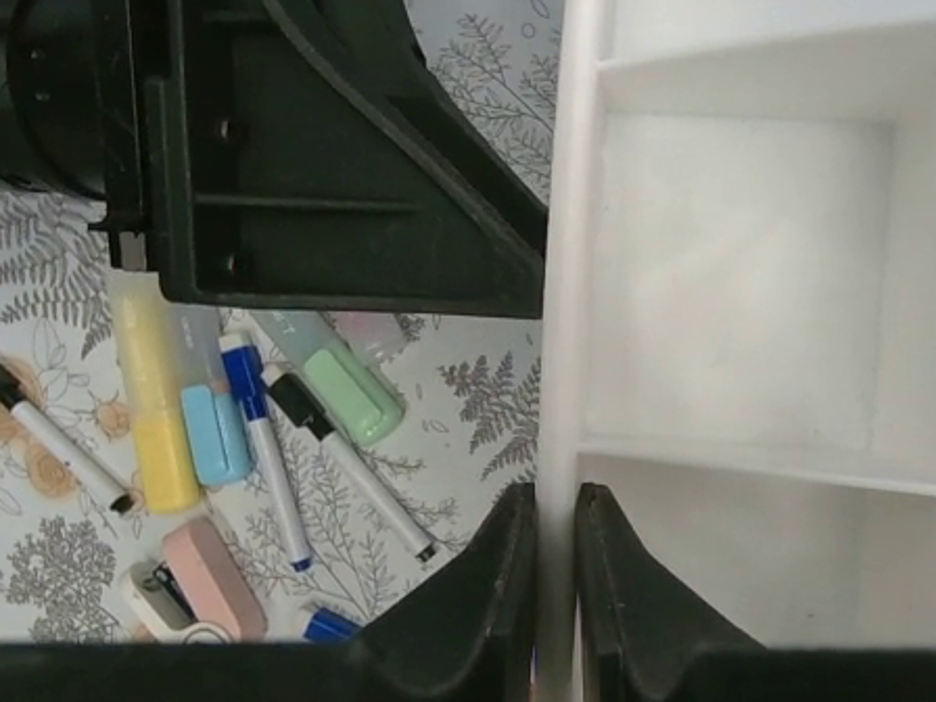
Looking at the white divided tray near column 888, row 345, you'd find the gripper off to the left in this shot.
To place the small pink stapler near column 197, row 556 at the white divided tray near column 888, row 345, the robot would have to move it horizontally to the right in the image.
Along the image's vertical axis, the white divided tray near column 888, row 345 is displaced from the small pink stapler near column 197, row 556 in this direction: up.
Judged by distance to the camera, the white divided tray near column 888, row 345 versus the small pink stapler near column 197, row 556 is closer.
